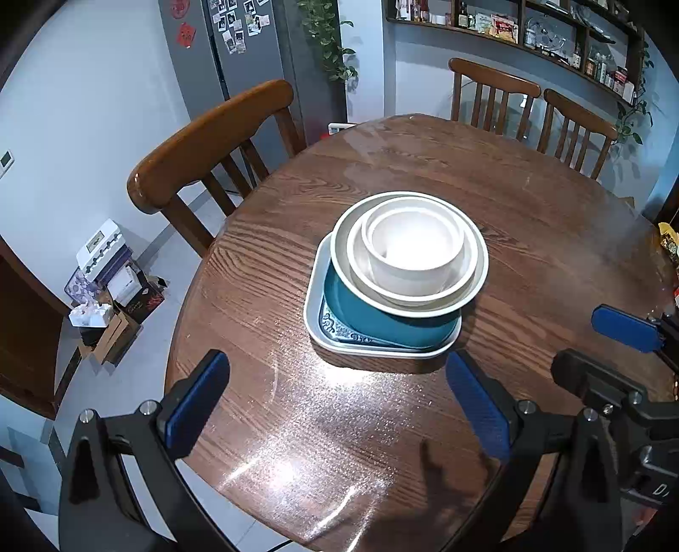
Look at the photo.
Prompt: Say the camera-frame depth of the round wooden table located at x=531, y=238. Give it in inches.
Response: about 11.3in

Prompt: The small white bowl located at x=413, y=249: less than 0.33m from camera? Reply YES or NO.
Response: YES

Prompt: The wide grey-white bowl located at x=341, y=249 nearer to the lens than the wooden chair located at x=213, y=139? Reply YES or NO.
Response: YES

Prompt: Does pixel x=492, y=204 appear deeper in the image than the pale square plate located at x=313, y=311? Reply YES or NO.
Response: YES

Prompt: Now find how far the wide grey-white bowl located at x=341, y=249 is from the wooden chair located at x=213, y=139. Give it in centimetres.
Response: about 33.6cm

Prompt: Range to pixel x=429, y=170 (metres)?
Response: about 0.385m

